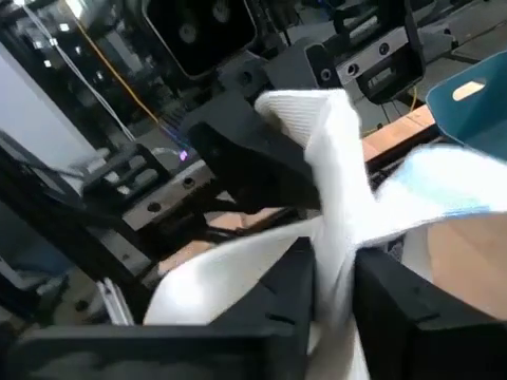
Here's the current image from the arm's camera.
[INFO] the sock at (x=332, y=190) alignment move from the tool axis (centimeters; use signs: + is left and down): 0.2, -2.3
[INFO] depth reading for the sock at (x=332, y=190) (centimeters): 9.4
